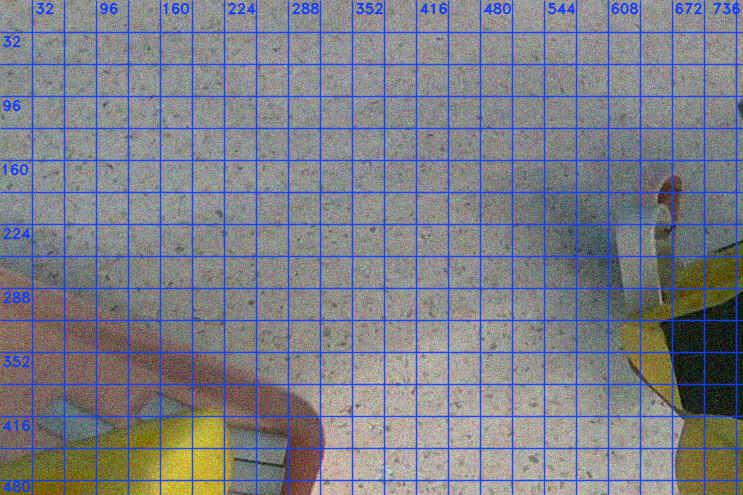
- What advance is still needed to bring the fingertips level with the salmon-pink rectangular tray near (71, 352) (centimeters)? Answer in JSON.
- {"result_cm": 12.2}
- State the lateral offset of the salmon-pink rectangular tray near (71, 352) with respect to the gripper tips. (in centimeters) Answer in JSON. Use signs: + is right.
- {"right_cm": -16.6}
